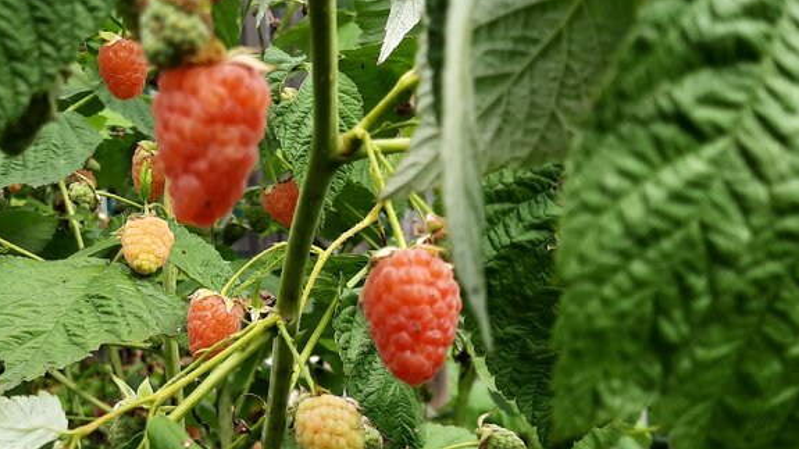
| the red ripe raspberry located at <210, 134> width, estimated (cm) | 1.7 |
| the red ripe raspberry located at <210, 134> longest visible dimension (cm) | 2.6 |
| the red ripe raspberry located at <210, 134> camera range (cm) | 19.8 |
